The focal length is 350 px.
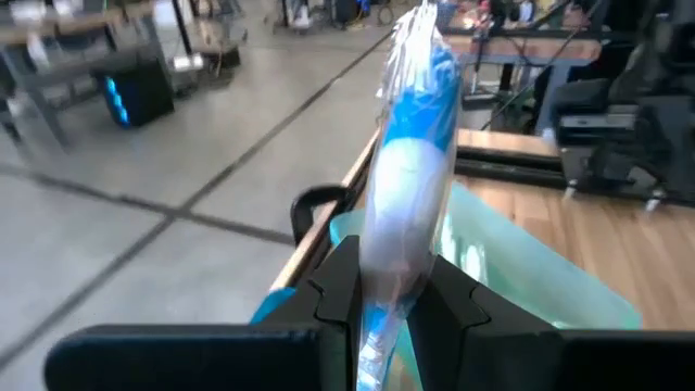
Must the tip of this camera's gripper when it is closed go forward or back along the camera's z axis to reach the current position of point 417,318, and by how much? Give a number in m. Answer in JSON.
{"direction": "back", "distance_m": 0.025}

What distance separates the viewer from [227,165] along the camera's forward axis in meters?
2.430

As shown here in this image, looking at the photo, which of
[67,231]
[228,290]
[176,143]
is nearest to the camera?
[228,290]

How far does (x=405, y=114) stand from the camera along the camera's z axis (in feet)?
0.232

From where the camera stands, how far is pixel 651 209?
0.499 meters

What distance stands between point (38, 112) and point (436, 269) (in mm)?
3644

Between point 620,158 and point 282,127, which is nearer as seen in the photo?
point 620,158

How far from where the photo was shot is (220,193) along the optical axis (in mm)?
2137

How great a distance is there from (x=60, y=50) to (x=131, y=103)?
0.938 m

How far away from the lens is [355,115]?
9.826ft

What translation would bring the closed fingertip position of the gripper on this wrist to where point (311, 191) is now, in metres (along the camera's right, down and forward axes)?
(-0.065, -0.029, 0.389)

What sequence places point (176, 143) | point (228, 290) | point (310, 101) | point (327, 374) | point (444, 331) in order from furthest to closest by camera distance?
point (310, 101) > point (176, 143) > point (228, 290) > point (444, 331) > point (327, 374)

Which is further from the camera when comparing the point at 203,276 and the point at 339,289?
the point at 203,276

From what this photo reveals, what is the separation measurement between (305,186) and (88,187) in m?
1.446

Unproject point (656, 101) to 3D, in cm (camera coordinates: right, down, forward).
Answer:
(24.0, -7.6, 27.2)

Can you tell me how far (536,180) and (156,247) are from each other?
1778mm

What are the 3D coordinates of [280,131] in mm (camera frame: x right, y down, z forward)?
(-552, -533, 2819)

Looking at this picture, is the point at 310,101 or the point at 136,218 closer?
the point at 136,218

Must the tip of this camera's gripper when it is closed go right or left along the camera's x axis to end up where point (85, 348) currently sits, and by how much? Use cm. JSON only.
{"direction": "left", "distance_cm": 3.6}

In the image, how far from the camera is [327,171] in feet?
7.491

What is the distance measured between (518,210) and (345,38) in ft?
17.451

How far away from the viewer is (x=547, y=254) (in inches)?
14.23

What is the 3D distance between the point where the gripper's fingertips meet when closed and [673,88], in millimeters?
308

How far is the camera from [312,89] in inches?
141.39

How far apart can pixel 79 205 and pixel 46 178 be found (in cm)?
56.0

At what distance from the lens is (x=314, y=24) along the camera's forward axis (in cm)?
554.1

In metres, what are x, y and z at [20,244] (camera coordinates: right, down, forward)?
(-1.736, 0.245, 1.833)
